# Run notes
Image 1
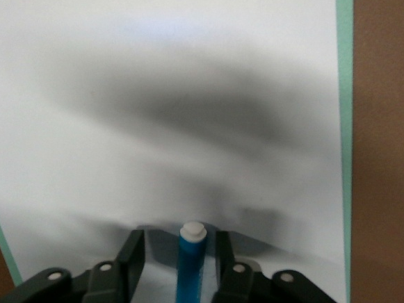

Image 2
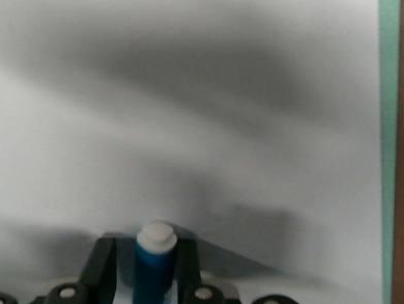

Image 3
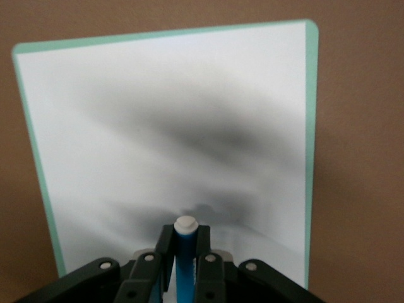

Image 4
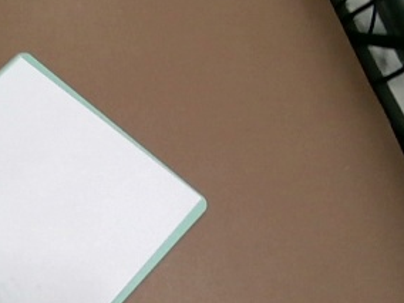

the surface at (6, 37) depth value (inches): 19.8
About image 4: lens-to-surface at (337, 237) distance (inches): 18.2
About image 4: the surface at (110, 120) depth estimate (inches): 18.9
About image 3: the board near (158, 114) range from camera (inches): 7.2
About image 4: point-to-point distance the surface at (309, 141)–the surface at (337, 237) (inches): 3.4
